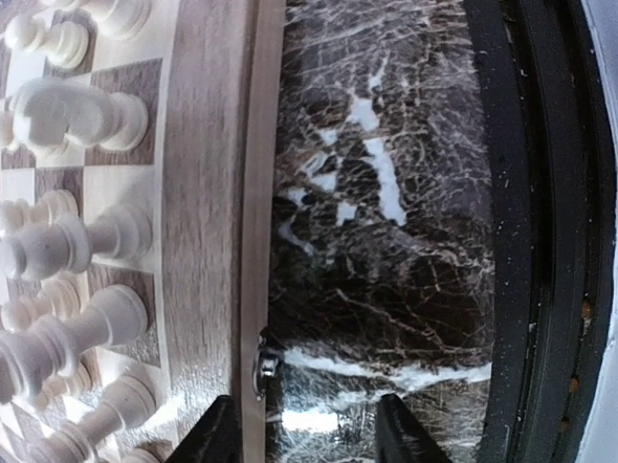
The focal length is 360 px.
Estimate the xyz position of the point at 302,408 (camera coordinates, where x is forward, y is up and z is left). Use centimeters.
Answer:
(11.7, -6.3, 0.2)

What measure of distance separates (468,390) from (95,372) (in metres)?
0.131

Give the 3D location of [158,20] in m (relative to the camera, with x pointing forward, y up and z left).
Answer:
(0.085, 0.061, 0.043)

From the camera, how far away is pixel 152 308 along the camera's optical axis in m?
0.097

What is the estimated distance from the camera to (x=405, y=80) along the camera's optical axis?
0.314ft

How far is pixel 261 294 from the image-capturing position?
108 mm

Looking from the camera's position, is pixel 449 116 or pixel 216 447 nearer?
pixel 216 447

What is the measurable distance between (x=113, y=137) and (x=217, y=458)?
8.6cm

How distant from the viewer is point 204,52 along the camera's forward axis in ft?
0.274

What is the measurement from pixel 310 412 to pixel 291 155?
88 millimetres

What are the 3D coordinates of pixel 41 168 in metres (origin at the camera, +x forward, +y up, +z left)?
(0.103, 0.023, 0.096)

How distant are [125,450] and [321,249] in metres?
0.113

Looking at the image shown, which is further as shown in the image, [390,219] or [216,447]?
[390,219]

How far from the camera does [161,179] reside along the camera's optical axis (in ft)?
0.298

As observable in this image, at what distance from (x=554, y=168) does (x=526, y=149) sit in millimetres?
14

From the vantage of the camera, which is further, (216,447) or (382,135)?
(382,135)

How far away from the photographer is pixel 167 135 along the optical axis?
89mm

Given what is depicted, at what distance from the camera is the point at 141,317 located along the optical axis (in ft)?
0.314

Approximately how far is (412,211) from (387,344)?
42mm

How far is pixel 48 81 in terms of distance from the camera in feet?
0.196

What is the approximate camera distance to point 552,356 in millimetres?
102
